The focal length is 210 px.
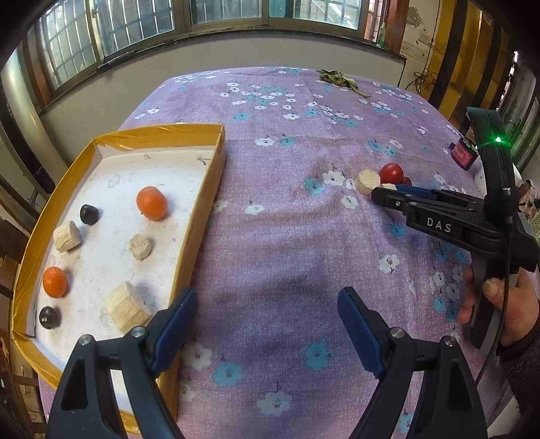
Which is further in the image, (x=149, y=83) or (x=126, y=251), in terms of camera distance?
(x=149, y=83)

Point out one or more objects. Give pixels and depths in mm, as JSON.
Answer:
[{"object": "yellow tray", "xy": [203, 216], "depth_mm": 176}]

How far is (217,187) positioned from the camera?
22.2cm

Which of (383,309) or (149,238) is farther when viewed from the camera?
(149,238)

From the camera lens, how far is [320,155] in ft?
0.816

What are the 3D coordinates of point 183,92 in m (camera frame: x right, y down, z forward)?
(-0.192, -0.321, 0.369)

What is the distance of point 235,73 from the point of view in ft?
1.424

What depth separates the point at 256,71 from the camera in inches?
17.76

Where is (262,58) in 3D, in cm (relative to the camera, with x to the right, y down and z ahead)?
(-2.2, -98.0, 86.6)

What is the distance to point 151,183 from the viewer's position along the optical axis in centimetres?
22.1

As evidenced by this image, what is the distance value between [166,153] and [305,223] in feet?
0.688

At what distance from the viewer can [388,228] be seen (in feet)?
0.636

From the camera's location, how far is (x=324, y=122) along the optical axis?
298 mm

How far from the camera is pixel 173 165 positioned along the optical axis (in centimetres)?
23.7

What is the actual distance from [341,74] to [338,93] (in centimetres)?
13.9

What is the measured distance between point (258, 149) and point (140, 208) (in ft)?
0.539

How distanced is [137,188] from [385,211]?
29.4 centimetres

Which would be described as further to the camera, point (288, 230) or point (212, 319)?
point (288, 230)
